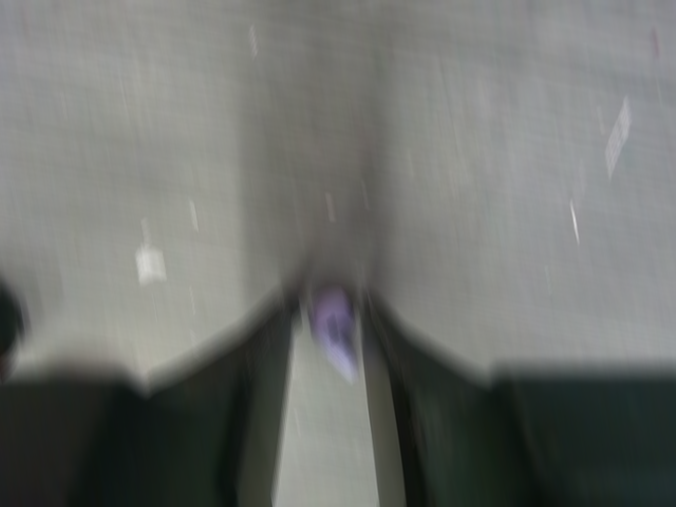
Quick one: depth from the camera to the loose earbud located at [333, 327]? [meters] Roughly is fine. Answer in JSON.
{"result_m": 0.15}
